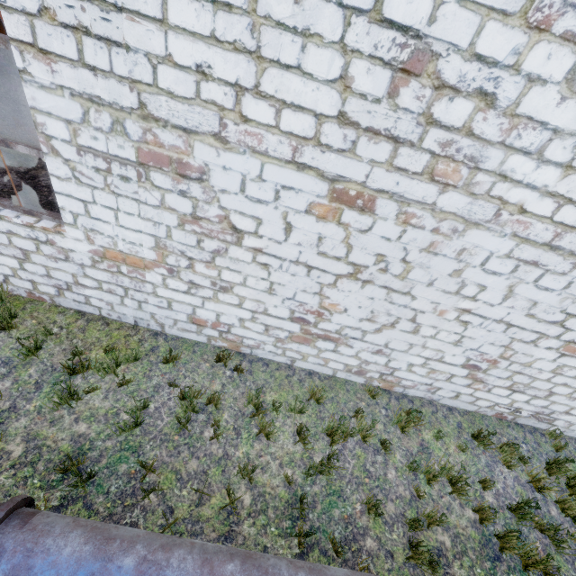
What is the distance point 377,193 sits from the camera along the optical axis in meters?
3.23

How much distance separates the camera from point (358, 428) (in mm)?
4824

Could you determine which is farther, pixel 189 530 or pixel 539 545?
pixel 539 545

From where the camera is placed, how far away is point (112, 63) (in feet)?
8.90

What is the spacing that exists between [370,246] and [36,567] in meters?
4.28

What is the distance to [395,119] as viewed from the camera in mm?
2746

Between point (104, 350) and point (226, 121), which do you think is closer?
point (226, 121)

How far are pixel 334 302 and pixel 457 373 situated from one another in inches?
112

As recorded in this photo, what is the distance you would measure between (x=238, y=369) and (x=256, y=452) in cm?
136

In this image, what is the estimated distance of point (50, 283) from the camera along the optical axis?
4859 millimetres

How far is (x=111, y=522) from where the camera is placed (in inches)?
135

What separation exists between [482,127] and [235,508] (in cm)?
523

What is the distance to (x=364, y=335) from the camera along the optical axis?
15.8 ft

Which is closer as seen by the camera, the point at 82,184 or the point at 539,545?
the point at 82,184

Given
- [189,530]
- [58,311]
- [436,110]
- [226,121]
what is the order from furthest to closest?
[58,311], [189,530], [226,121], [436,110]

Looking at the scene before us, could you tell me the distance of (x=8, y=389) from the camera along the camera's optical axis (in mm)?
4113

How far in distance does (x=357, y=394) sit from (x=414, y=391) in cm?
120

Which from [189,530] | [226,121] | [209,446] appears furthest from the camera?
[209,446]

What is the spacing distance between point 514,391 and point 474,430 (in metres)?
1.09

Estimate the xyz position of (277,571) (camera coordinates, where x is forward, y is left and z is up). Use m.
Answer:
(2.60, 0.09, -2.55)

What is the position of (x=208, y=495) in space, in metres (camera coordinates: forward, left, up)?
(3.78, 1.05, -2.72)

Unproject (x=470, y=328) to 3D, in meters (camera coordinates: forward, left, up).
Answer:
(4.43, -2.81, -0.62)

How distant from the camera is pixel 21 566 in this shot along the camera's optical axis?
221 cm
